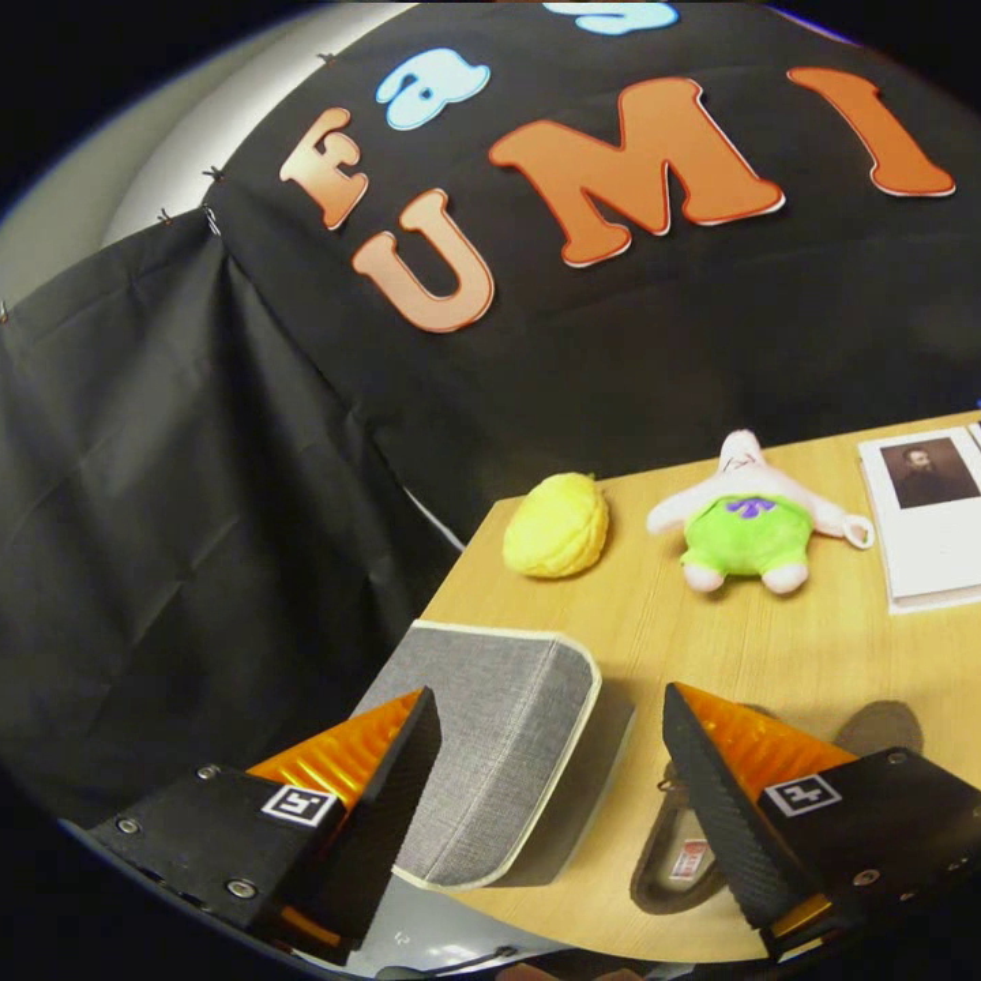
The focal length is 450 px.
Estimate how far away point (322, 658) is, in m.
0.900
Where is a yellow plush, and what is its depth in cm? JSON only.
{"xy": [557, 523], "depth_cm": 61.5}
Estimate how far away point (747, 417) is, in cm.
69.8
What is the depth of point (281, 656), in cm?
82.6
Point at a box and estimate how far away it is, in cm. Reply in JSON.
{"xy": [495, 750], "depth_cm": 26.4}
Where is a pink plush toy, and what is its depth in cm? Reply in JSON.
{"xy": [755, 519], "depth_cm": 42.4}
